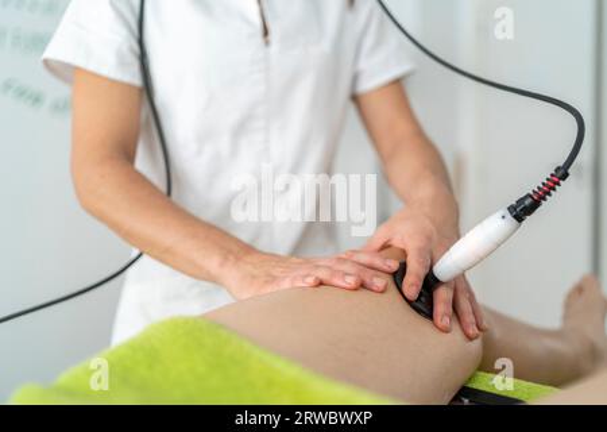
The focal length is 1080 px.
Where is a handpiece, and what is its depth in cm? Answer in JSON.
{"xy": [461, 257], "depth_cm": 117.8}
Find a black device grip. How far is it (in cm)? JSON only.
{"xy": [424, 293], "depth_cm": 122.1}
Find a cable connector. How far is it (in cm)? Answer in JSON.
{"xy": [538, 195], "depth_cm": 114.0}
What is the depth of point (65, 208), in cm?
178.9
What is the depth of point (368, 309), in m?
1.14
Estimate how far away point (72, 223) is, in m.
1.80
